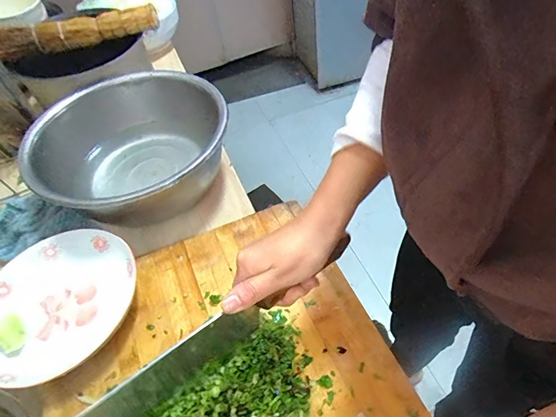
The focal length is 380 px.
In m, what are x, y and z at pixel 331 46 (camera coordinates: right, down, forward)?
(0.261, -0.763, 1.865)

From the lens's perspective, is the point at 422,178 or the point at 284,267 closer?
the point at 422,178

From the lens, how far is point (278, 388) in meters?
0.366

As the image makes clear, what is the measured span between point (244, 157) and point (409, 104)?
58.41 inches

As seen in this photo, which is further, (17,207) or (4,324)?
(17,207)

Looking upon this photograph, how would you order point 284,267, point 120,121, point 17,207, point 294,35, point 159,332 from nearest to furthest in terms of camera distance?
1. point 284,267
2. point 159,332
3. point 17,207
4. point 120,121
5. point 294,35

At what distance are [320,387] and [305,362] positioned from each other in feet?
0.100

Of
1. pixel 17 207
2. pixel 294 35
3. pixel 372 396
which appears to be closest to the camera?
pixel 372 396

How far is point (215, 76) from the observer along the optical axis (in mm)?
1928

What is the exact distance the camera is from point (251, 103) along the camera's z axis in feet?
6.148

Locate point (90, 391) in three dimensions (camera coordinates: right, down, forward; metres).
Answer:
(-0.200, 0.197, 0.404)

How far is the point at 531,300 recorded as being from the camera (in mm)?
166

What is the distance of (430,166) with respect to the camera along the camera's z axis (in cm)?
21.1

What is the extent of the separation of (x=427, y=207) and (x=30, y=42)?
2.294 feet

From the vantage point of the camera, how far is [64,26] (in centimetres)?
67.2

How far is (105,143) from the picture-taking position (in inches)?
25.67

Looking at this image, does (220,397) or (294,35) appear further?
(294,35)

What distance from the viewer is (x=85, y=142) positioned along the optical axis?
2.088ft

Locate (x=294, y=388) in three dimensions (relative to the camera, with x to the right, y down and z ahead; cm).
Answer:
(1.8, 18.6, 37.1)

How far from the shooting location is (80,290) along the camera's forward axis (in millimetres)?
483

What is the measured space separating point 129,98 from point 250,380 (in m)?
0.498

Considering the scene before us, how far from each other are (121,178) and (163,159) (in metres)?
0.071

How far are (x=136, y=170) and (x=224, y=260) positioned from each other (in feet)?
0.799
